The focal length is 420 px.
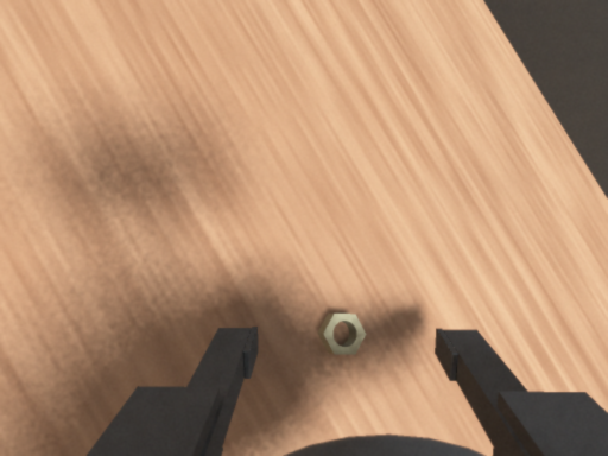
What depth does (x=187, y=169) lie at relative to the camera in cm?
17.8

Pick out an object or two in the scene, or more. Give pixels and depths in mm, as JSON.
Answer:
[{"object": "nut", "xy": [353, 334], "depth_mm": 178}]

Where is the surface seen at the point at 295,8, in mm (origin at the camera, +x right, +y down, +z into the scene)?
(-4, -107, 208)

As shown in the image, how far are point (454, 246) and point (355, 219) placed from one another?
5.2 cm

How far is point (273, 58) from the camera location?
19.9 centimetres

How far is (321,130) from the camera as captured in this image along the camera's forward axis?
199mm

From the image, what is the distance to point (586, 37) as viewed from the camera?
1.692 ft

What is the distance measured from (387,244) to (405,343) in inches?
1.77

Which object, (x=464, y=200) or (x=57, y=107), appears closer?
(x=57, y=107)

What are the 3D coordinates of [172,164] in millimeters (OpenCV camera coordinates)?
(-54, -26, 176)

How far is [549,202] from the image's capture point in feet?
0.746

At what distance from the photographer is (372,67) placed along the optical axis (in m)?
0.214

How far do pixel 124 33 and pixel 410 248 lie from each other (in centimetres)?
15.8

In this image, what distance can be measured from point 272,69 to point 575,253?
0.183 meters

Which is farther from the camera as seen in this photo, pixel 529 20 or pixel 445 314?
pixel 529 20

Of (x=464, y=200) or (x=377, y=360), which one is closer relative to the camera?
(x=377, y=360)

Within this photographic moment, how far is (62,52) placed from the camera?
0.173 meters

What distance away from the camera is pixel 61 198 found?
16.2 centimetres
